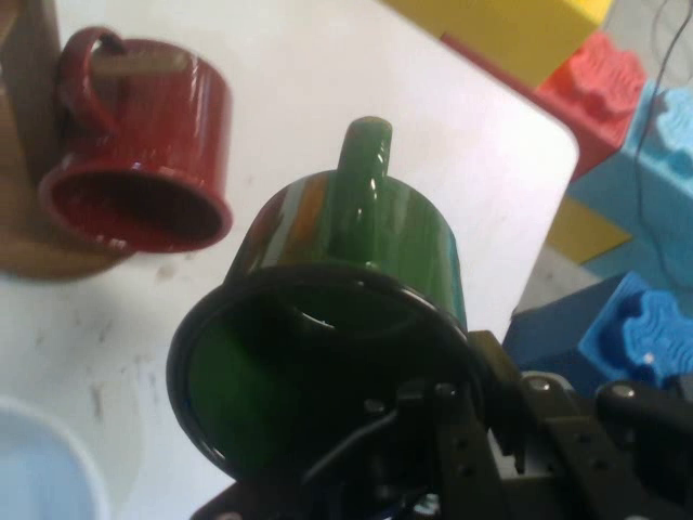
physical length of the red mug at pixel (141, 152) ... 4.7 in.
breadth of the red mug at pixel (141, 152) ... 3.1 in.
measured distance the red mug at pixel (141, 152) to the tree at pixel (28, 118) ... 2.4 in.
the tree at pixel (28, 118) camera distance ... 12.8 in.
